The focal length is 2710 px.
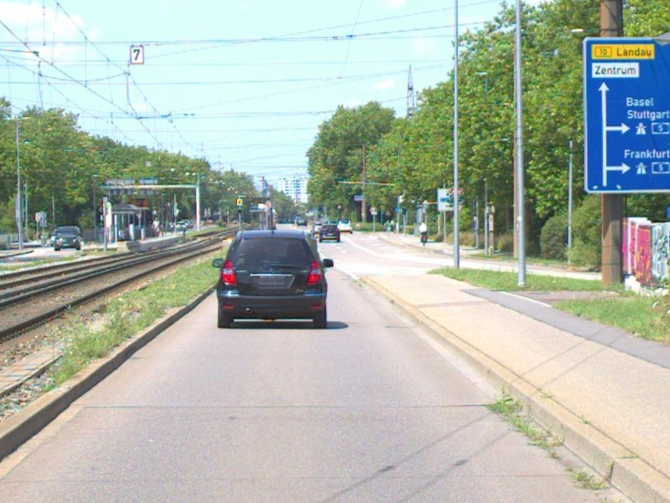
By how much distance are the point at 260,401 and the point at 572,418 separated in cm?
390

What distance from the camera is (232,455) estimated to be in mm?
18974

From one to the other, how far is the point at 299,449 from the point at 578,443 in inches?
80.4

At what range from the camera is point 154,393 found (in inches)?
999

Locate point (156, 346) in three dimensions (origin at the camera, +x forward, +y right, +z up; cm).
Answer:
(3435, -227, -119)

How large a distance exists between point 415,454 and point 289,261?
23014 mm

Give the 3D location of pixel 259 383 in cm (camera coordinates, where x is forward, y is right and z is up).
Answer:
(2681, -75, -130)

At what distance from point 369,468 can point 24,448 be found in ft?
8.58

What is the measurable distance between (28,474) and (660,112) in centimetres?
4400

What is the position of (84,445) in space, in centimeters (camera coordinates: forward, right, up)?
(1954, -181, -139)

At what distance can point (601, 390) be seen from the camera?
917 inches

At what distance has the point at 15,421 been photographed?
20553mm

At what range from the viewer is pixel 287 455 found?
18.9 metres

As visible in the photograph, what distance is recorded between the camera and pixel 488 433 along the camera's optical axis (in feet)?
68.5

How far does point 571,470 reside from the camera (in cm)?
1782

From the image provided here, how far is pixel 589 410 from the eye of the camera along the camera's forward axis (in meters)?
21.1

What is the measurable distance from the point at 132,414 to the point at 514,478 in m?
6.49

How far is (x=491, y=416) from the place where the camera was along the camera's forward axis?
74.6 feet
